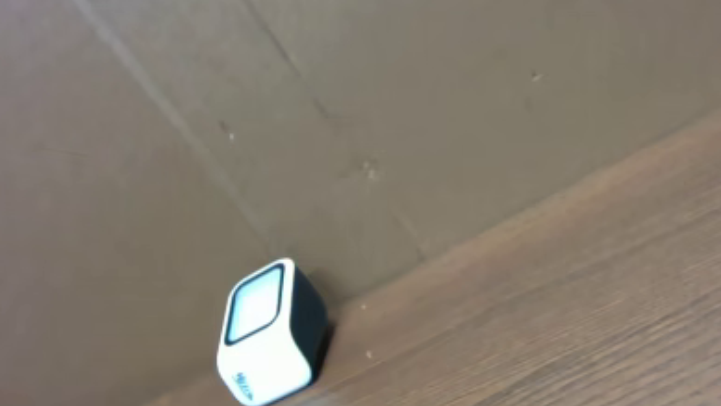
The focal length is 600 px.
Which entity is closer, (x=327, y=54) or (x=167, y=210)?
(x=327, y=54)

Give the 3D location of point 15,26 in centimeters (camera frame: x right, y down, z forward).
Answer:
(-33.4, -17.1, 64.9)

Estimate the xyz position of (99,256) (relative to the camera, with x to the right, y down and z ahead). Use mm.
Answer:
(-304, 65, 752)

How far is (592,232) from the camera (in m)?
0.493

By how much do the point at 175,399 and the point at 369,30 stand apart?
0.505 meters

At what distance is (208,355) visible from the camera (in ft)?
2.573

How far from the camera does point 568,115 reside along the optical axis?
22.40 inches

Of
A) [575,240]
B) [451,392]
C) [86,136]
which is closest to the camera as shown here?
[451,392]

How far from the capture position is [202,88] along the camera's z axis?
636 mm

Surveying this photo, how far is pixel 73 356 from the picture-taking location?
83.4cm

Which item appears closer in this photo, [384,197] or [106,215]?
[384,197]

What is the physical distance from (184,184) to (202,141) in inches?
2.27

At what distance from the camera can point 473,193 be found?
62.1cm

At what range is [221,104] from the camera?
638 mm

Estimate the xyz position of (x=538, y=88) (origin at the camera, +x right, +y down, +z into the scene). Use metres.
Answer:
(0.171, -0.110, 0.565)

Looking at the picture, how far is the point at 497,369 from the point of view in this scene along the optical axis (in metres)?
0.414

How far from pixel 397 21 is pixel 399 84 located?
0.058 meters

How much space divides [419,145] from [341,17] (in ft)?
0.464

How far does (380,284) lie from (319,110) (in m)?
0.205

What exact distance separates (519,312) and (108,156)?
0.475 meters

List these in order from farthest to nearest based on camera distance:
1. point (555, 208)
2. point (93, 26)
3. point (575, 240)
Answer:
point (93, 26) → point (555, 208) → point (575, 240)

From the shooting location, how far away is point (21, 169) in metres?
0.721
